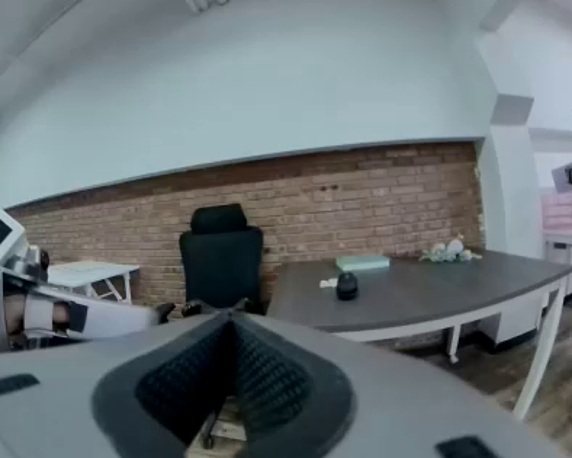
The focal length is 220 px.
Along the camera's viewing axis, the point at (279, 7) is 1.2 m out.
In this image, the depth of the point at (48, 181) is roughly 1.3 m.
The point at (116, 153) appears at a camera distance of 1.3 m.
The estimated distance from the point at (279, 7) to the point at (413, 162) is 1.5 m.
